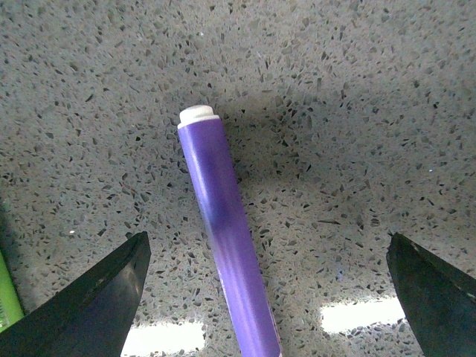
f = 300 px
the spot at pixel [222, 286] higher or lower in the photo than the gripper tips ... Lower.
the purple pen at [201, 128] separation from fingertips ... 0.04 metres.
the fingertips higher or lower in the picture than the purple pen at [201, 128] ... Lower.
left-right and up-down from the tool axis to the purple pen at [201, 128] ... 0.02 metres to the left, then 0.04 metres up.
